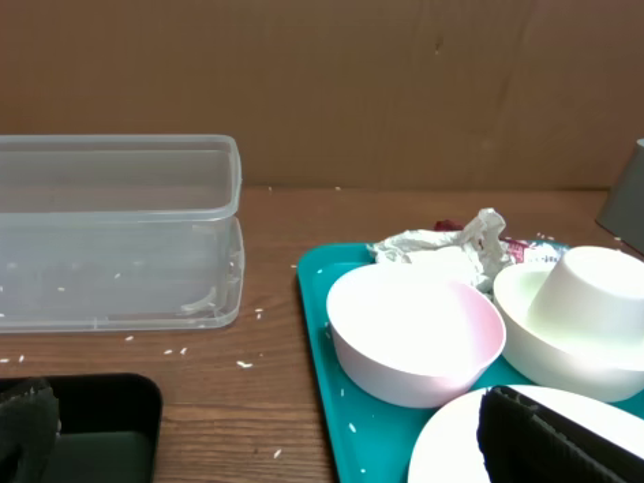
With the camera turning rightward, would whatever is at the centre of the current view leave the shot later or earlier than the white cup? Earlier
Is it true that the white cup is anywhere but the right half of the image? No
